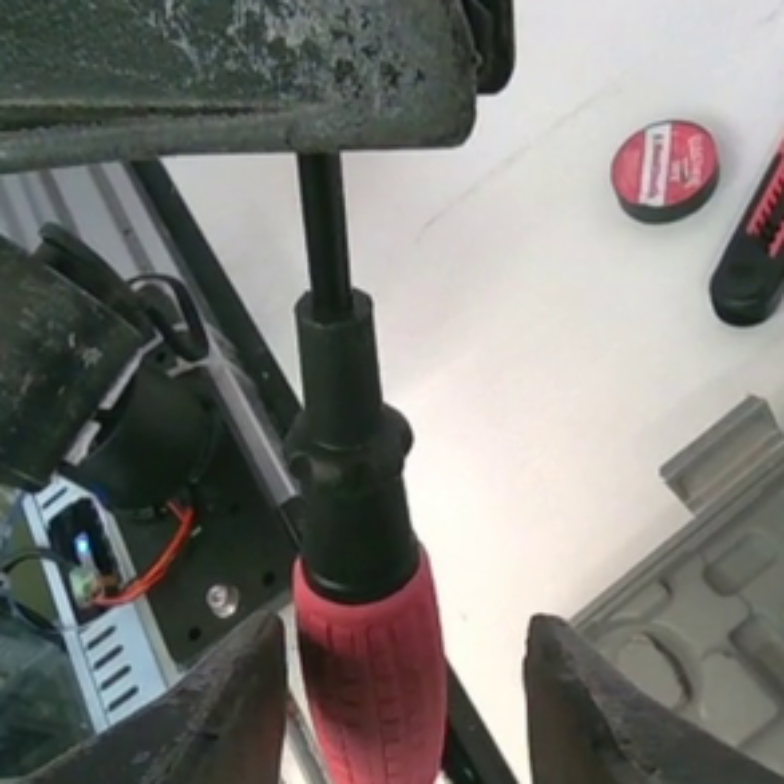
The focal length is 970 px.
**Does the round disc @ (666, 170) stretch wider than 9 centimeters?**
no

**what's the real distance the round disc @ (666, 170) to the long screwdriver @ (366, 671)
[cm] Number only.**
32.0

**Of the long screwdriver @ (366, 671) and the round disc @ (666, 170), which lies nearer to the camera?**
long screwdriver

